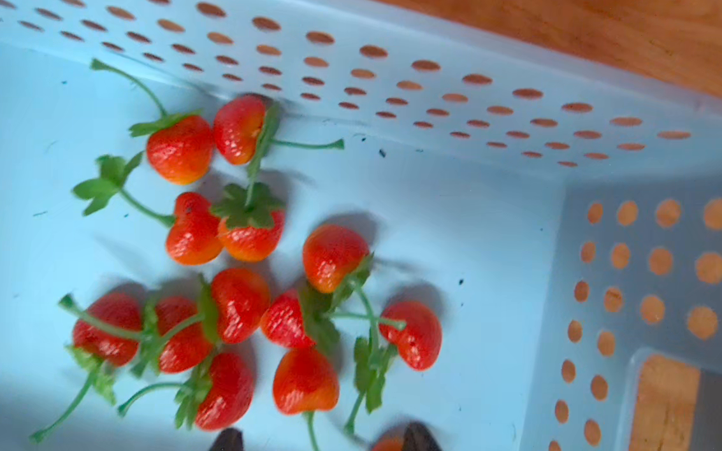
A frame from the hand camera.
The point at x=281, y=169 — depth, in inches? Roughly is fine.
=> About 7 in.
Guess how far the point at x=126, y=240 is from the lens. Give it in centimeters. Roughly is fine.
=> About 17 cm.
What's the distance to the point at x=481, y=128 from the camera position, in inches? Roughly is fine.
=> About 6 in.
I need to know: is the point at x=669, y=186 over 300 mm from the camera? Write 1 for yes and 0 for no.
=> 0
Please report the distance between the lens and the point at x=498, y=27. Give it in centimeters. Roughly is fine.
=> About 20 cm.
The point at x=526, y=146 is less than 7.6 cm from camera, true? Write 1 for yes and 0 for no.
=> 0
